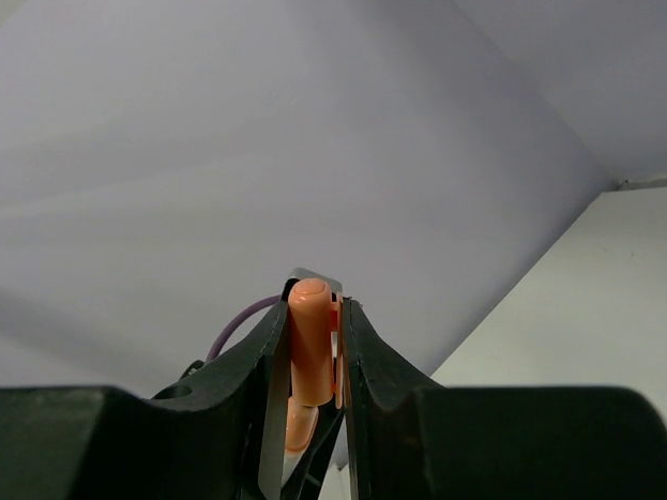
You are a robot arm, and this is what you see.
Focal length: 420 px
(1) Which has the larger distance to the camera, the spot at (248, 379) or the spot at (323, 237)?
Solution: the spot at (323, 237)
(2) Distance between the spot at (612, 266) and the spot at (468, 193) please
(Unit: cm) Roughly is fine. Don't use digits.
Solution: twenty-six centimetres
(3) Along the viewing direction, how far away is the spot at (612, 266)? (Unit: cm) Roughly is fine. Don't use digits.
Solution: fifty-nine centimetres
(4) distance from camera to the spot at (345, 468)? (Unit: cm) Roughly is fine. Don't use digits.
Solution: three centimetres
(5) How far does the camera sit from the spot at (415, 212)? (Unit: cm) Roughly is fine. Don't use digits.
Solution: seventy-five centimetres
